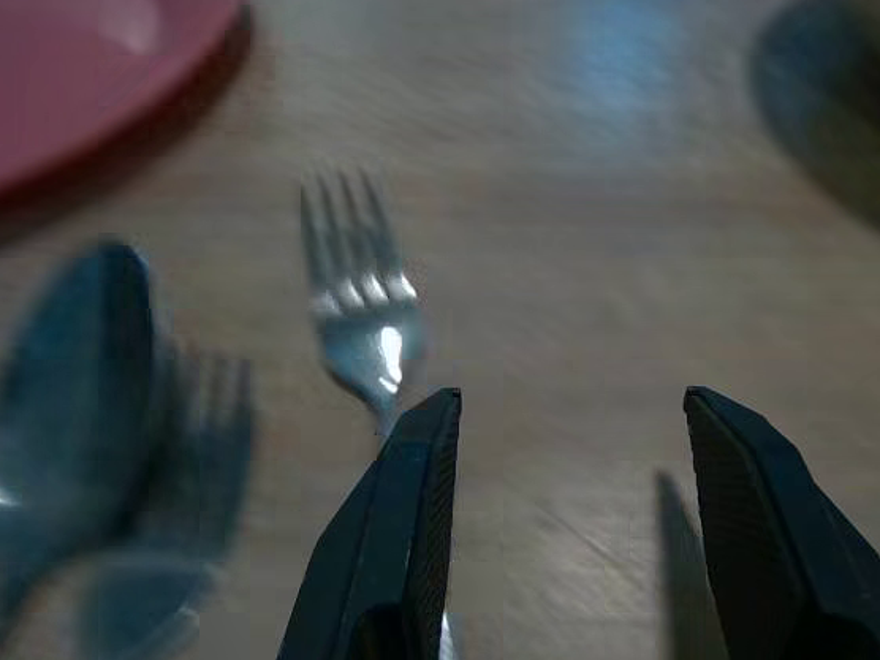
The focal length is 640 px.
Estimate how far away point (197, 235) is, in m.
0.157
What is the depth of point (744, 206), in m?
0.160
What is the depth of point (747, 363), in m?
0.134
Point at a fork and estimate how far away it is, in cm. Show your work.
Location: (358, 304)
Edge pixels: (312, 313), (414, 291)
Size in the image = √((414 − 312)² + (313 − 291)²) = 104 px
Real size ≈ 2.3 cm
Depth = focal length × real size ÷ size in the image = 640 × 2.3 ÷ 104 = 14.2 cm
